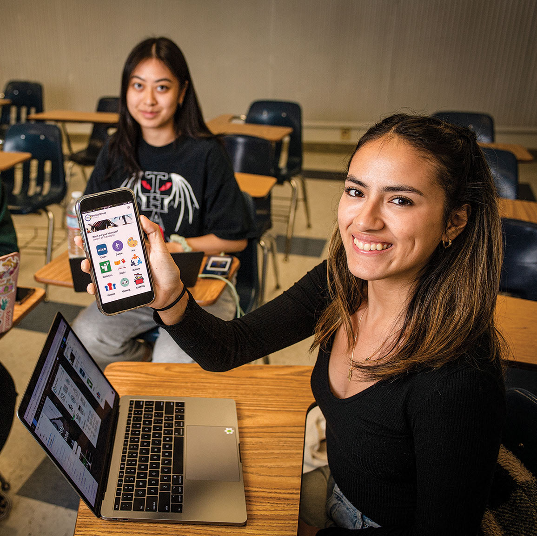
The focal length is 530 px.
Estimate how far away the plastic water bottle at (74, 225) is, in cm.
187.2
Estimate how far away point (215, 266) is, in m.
1.81
